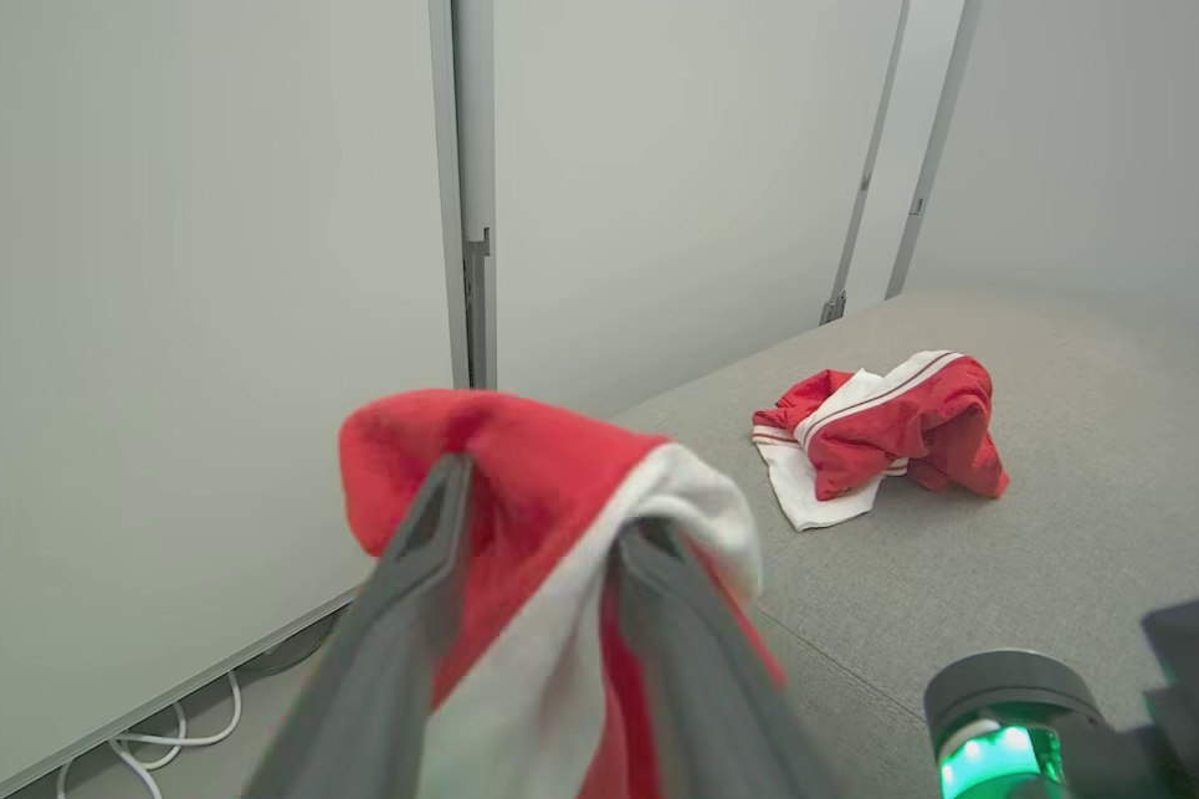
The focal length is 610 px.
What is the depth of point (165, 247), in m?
0.50
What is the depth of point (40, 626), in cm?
53.6
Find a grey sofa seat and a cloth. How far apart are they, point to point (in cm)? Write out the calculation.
Grey sofa seat: pixel (1141, 517), depth ≈ 46.7 cm
Cloth: pixel (860, 426), depth ≈ 45.4 cm
Gap in the image plane ≈ 24.9 cm
Depth gap = 46.7 - 45.4 = 1.3 cm
Straight-line distance = √(gap in the image plane² + depth gap²) = √(24.9² + 1.3²) = 24.9 cm
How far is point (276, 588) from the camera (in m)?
0.70
